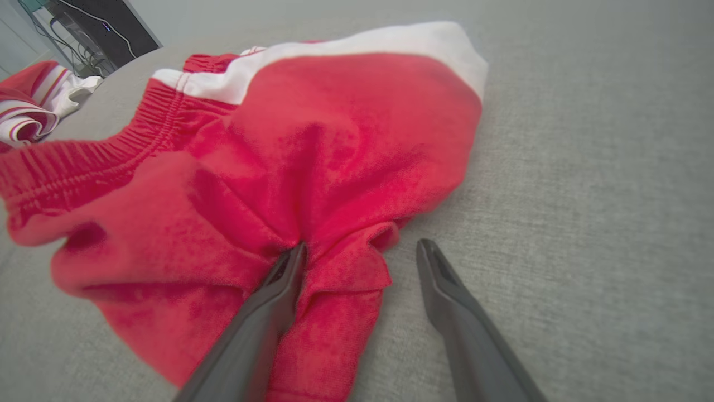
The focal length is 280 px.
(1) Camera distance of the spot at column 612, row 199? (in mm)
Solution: approximately 85 mm
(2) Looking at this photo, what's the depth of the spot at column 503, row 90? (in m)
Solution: approximately 0.127 m
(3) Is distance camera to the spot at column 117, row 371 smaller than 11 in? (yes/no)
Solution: yes
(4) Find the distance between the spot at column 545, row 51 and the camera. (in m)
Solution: approximately 0.135 m
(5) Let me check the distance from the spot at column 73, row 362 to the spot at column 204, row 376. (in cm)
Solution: approximately 13.0 cm
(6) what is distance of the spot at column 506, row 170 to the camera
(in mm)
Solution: approximately 103 mm
